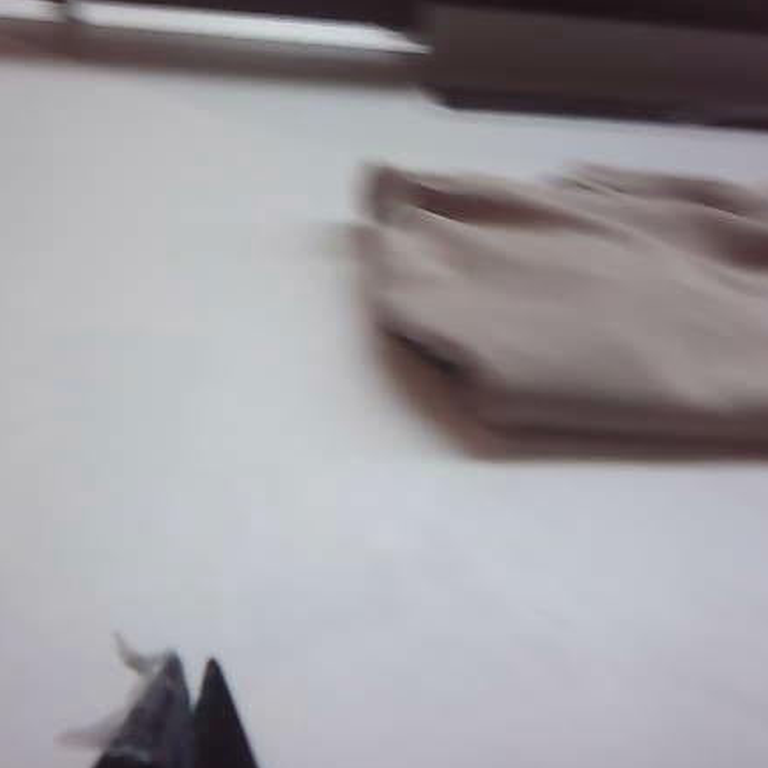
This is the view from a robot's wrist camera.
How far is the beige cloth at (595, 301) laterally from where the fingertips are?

About 0.164 metres to the right, I think.

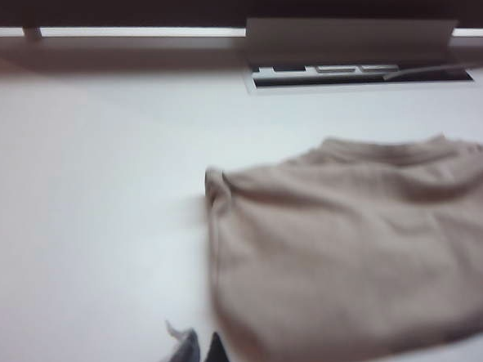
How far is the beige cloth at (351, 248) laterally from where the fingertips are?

About 0.111 metres to the right, I think.

